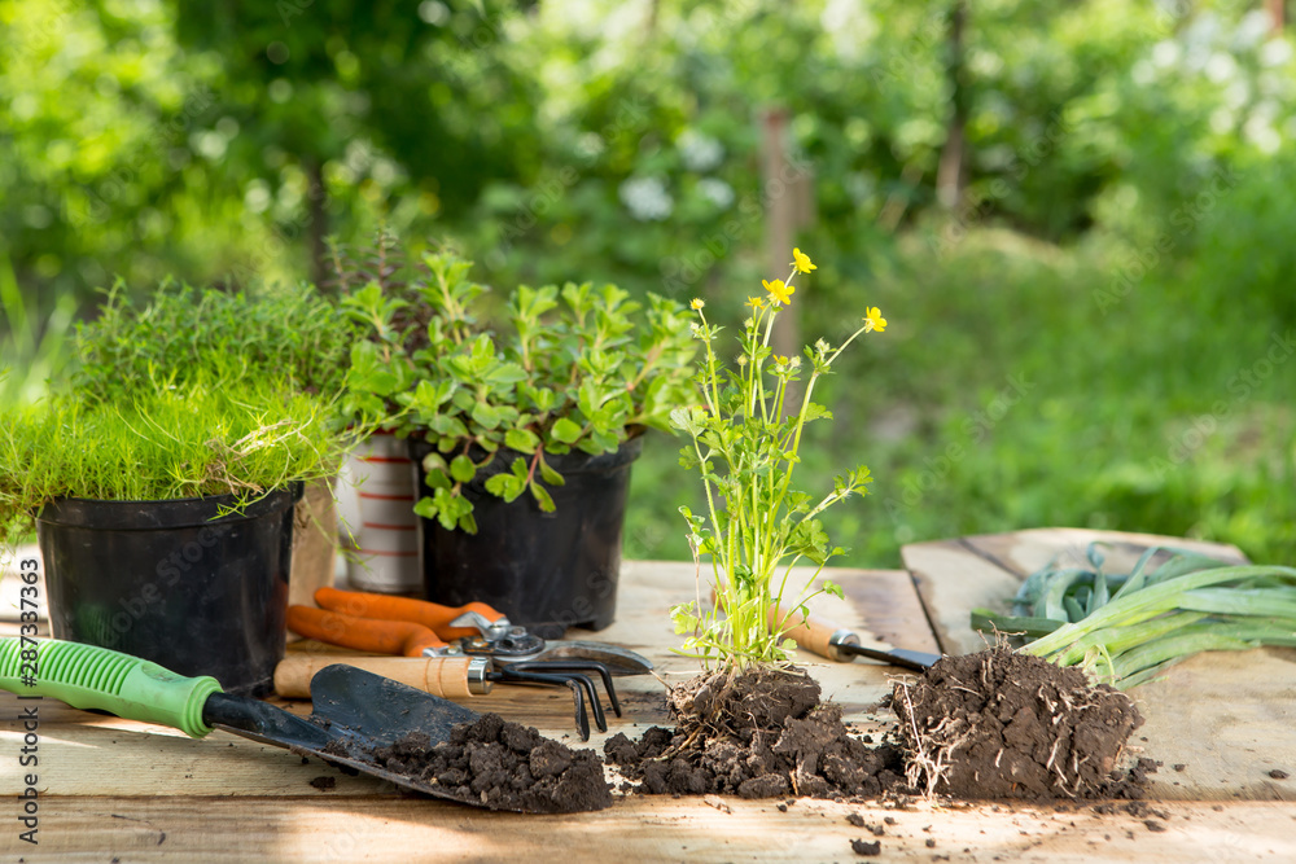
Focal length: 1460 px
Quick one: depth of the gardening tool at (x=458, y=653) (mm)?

788 mm

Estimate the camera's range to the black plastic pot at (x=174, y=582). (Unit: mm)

740 mm

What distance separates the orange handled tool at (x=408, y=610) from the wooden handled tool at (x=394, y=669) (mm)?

80 mm

